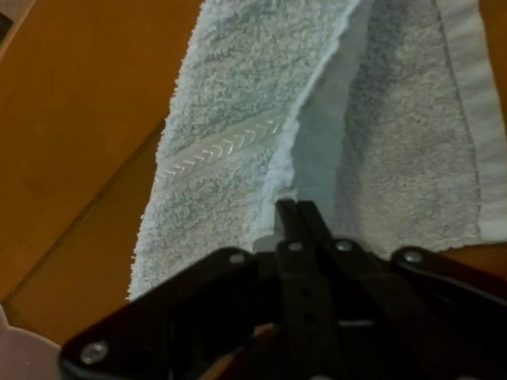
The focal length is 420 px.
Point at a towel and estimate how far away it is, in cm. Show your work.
Position in the image: (335, 112)
Opposite edges: (162, 134), (493, 83)
Size in the image = √((493 - 162)² + (134 - 83)²) = 335 px
Actual size ≈ 14.7 cm
Depth = focal length × actual size / size in the image = 420 × 14.7 / 335 = 18.4 cm
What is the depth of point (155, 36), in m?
0.20
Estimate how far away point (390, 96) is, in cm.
18.9
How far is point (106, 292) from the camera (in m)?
0.27
